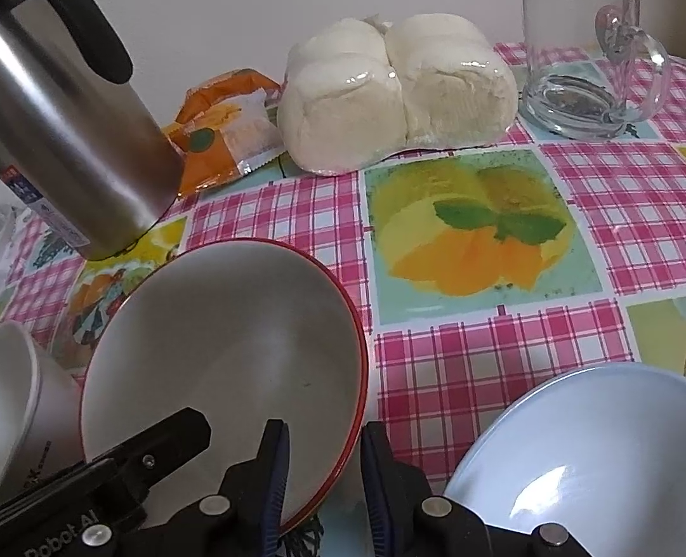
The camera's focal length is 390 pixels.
* **range to the spot at pixel (256, 120) (cm):** 25.6
* **range to the spot at pixel (245, 392) (cm):** 17.4
* **range to the spot at pixel (552, 94) (cm):** 21.9
* **range to the spot at pixel (277, 444) (cm):** 9.9
